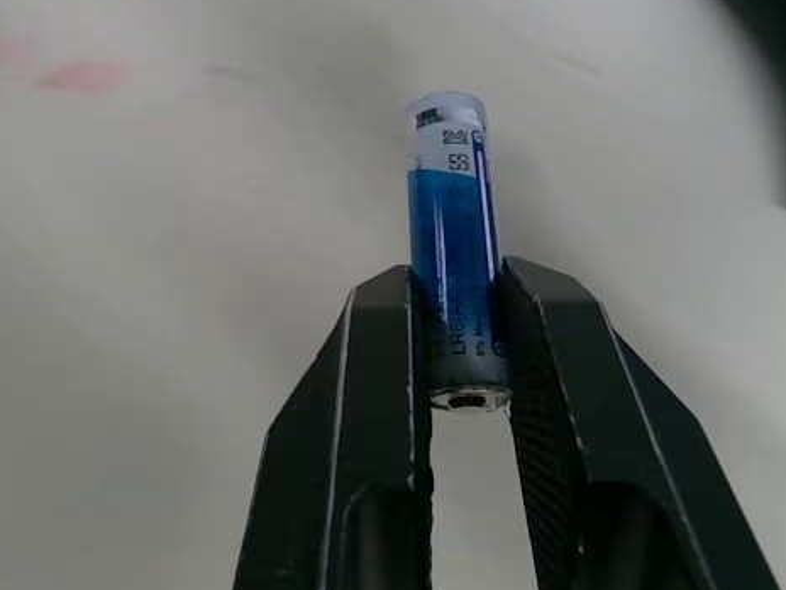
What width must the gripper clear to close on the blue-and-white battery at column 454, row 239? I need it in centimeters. 1.3 centimeters
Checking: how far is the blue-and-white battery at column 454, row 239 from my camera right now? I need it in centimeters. 9.7 centimeters
